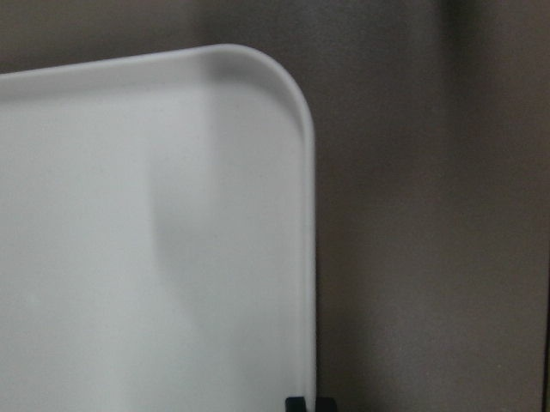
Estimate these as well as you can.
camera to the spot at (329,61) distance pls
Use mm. 207 millimetres.
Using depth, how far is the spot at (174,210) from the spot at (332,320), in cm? 10.7 centimetres.
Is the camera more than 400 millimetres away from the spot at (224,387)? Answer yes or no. No.
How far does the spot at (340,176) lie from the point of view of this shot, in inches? 8.4 inches.
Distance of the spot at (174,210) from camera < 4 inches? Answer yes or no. No.
